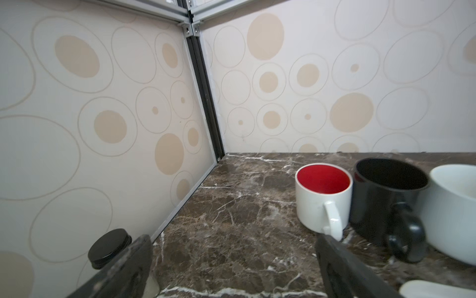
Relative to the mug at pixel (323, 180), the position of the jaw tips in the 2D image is lower.
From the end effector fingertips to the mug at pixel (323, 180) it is 271 mm.
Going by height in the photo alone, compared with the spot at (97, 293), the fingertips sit higher.
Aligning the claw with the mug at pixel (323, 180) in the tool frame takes 166 mm right and 100 mm down.
